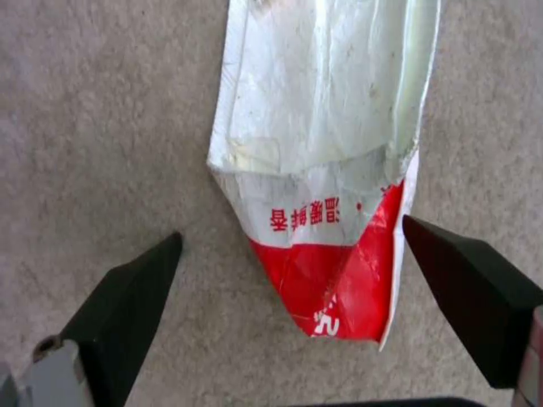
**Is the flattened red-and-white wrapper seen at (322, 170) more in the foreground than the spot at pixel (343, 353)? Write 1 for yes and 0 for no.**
1

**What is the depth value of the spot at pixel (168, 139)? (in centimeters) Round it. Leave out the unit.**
12

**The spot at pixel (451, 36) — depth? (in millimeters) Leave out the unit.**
163

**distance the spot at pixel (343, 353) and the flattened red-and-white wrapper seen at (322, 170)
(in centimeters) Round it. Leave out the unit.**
8

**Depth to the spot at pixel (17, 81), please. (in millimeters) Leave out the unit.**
101

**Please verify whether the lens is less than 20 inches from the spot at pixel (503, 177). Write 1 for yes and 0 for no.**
1

